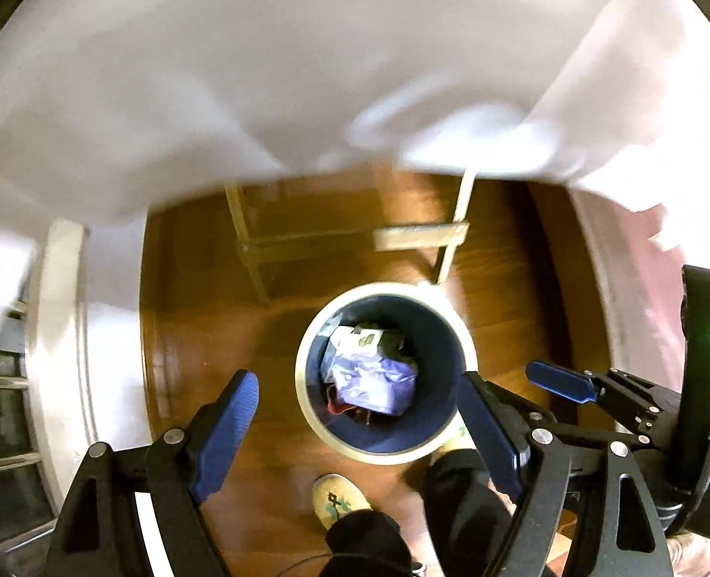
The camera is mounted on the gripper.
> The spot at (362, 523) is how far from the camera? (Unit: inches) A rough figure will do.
17 in.
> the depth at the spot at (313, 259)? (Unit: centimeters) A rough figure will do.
67 cm.
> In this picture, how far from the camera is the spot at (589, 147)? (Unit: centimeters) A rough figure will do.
11 cm.
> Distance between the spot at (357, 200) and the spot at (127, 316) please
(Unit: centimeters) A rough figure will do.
60 cm.
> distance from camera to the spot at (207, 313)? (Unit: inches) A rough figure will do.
24 in.
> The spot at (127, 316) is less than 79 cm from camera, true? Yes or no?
Yes.
